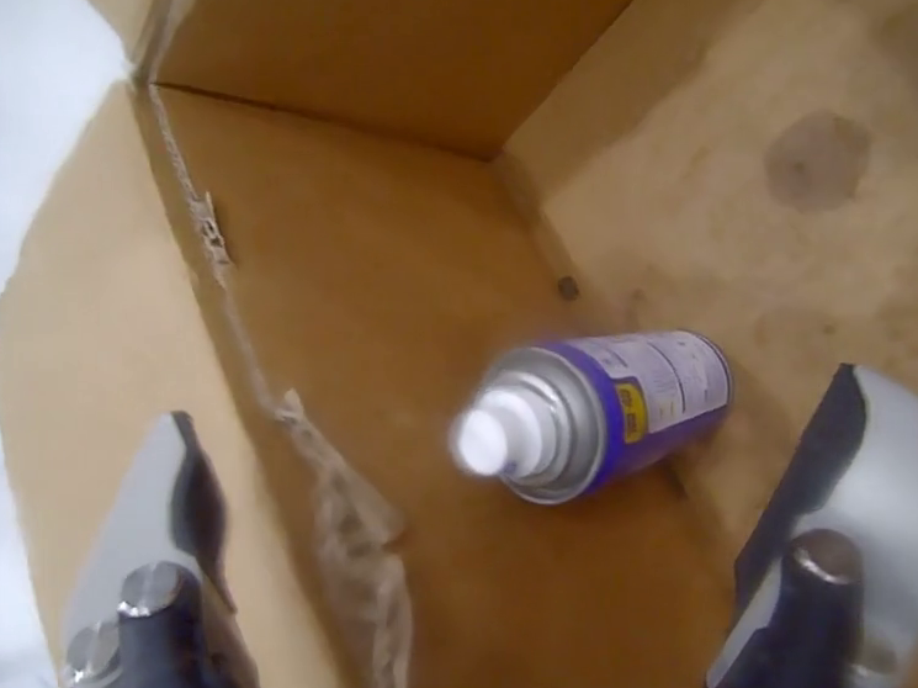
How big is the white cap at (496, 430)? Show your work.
True span: about 2.8 cm
Opposite edges: (452, 427), (559, 435)
Span in the image = sqrt((559 - 452)^2 + (435 - 427)^2) = 107 px
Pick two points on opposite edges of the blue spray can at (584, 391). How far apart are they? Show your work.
True span: about 3.8 cm
Opposite edges: (567, 340), (613, 477)
Span in the image = sqrt((613 - 567)^2 + (477 - 340)^2) = 145 px
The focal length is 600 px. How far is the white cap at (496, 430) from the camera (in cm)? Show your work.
Depth = focal length * true span / span in the image = 600 * 2.8 / 107 = 15.7 cm
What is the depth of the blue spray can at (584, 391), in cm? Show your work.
Depth = focal length * true span / span in the image = 600 * 3.8 / 145 = 15.7 cm
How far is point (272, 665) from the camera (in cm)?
13.5
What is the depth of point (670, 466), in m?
0.235
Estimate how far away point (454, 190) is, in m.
0.246
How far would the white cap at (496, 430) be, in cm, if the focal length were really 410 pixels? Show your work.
Depth = focal length * true span / span in the image = 410 * 2.8 / 107 = 10.7 cm
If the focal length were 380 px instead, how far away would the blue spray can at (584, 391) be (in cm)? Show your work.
Depth = focal length * true span / span in the image = 380 * 3.8 / 145 = 10.0 cm
